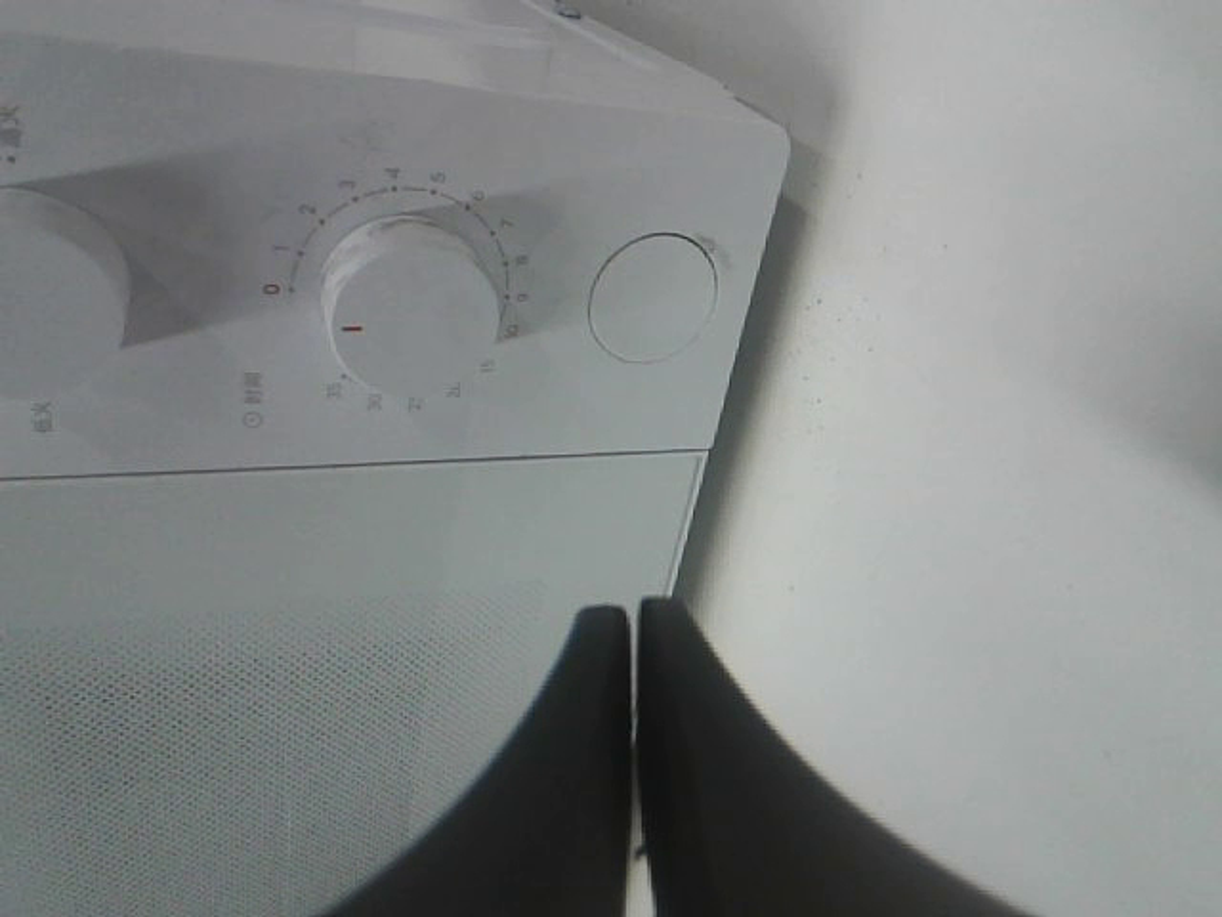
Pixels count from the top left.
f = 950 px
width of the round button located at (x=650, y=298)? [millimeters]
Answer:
Approx. 34 mm
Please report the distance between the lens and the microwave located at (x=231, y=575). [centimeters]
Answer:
Approx. 22.9 cm
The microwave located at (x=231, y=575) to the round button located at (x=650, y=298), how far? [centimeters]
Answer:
Approx. 12.0 cm
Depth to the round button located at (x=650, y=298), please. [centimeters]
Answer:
Approx. 23.5 cm
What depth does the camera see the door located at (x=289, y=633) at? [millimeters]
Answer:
Approx. 242 mm
